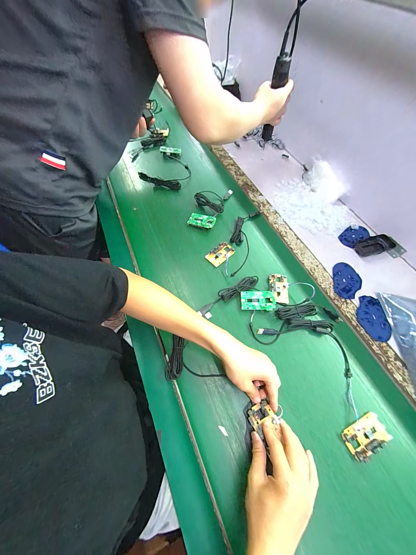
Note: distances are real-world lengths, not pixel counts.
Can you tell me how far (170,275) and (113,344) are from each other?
0.653 feet

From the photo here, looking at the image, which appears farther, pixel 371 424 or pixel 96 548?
pixel 371 424

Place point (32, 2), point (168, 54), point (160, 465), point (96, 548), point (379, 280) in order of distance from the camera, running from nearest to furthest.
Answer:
1. point (96, 548)
2. point (32, 2)
3. point (168, 54)
4. point (160, 465)
5. point (379, 280)

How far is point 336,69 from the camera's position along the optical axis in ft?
2.06

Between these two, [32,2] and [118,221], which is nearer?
[32,2]

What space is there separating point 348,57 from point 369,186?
14.88 inches

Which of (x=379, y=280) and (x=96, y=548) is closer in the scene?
(x=96, y=548)

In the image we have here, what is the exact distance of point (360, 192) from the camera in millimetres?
637

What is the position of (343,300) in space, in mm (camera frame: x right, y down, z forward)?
(338, 58, 491)

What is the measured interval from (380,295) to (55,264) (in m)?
0.70

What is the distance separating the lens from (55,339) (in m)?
0.24

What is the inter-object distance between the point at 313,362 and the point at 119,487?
39.1 centimetres

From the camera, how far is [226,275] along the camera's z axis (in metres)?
0.51

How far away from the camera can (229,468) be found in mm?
330

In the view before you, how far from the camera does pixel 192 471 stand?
32.7 centimetres

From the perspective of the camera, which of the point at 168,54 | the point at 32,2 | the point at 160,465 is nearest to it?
the point at 32,2

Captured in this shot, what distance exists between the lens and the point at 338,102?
0.67m

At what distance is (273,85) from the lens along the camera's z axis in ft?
1.84

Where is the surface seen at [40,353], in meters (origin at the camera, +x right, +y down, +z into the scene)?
(-0.183, 0.084, 0.215)

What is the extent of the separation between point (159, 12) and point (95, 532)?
0.71m

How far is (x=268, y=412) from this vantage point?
0.36m

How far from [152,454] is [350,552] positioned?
1.170ft

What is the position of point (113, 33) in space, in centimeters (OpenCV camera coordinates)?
(-17.3, -44.6, 36.1)
